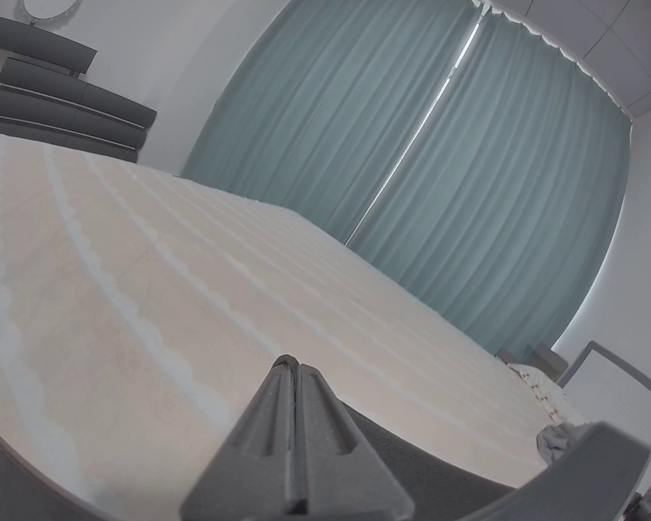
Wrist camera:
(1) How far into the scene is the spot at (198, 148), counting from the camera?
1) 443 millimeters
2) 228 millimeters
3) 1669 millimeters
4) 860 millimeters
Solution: 3) 1669 millimeters
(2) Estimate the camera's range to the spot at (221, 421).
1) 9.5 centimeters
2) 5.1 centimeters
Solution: 1) 9.5 centimeters
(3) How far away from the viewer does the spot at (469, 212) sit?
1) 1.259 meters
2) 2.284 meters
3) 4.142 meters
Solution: 1) 1.259 meters
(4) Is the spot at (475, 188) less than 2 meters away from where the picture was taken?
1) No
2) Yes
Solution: 2) Yes
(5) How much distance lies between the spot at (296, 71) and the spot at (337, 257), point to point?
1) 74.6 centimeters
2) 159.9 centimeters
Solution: 2) 159.9 centimeters
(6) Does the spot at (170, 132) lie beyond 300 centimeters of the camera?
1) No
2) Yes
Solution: 1) No
